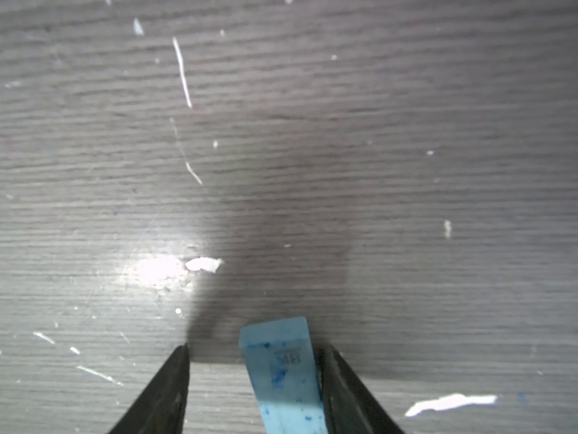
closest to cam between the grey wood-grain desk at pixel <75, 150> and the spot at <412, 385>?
grey wood-grain desk at pixel <75, 150>

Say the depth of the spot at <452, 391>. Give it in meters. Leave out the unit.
0.101

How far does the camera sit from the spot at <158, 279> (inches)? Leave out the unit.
3.3

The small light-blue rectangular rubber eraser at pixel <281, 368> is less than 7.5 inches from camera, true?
yes

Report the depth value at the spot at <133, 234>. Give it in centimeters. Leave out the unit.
7.8

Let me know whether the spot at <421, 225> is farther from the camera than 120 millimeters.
no

